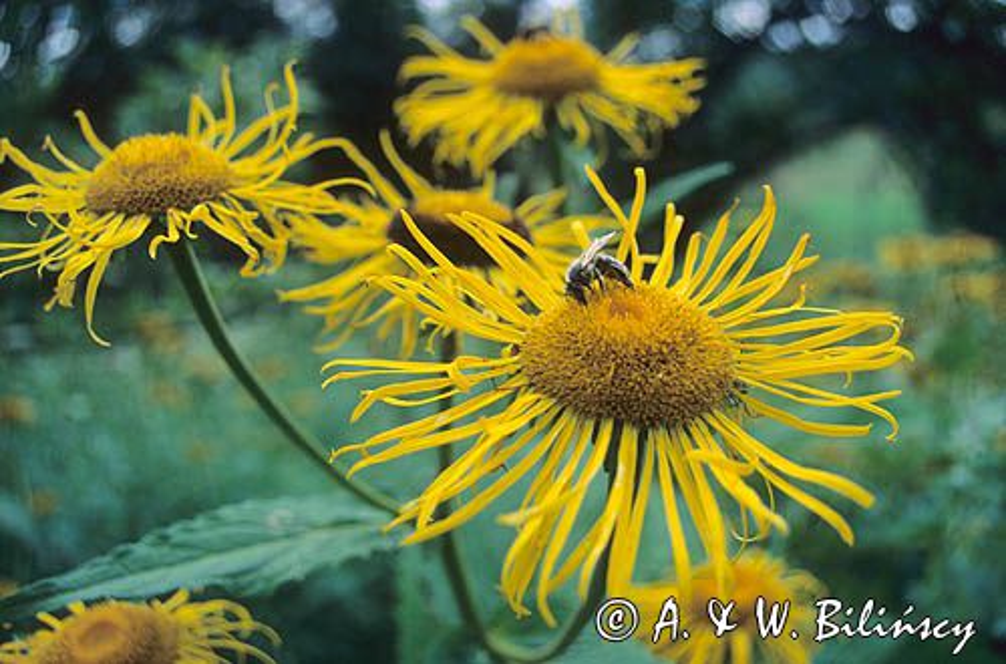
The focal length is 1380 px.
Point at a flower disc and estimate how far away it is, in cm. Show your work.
Pixel: (630, 357)
Endpoints: (522, 347), (733, 367)
Span in the image = √((733 − 522)² + (367 − 347)²) = 212 px
True span ≈ 3.2 cm
Depth = focal length × true span ÷ span in the image = 1380 × 3.2 ÷ 212 = 20.8 cm
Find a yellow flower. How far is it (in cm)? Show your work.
Pixel: (622, 395)
Endpoints: (337, 451), (904, 355)
Span in the image = √((904 − 337)² + (451 − 355)²) = 575 px
True span ≈ 8.7 cm
Depth = focal length × true span ÷ span in the image = 1380 × 8.7 ÷ 575 = 20.9 cm
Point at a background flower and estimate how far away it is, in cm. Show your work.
Pixel: (435, 222)
Endpoints: (282, 294), (608, 218)
Span in the image = √((608 − 282)² + (294 − 218)²) = 335 px
True span ≈ 6.6 cm
Depth = focal length × true span ÷ span in the image = 1380 × 6.6 ÷ 335 = 27.2 cm
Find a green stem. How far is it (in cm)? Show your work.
Pixel: (254, 383)
Endpoints: (170, 248), (389, 512)
Span in the image = √((389 − 170)² + (512 − 248)²) = 343 px
True span ≈ 6.0 cm
Depth = focal length × true span ÷ span in the image = 1380 × 6.0 ÷ 343 = 24.1 cm
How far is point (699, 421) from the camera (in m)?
0.205
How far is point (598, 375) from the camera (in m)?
0.205
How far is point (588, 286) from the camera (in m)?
0.216
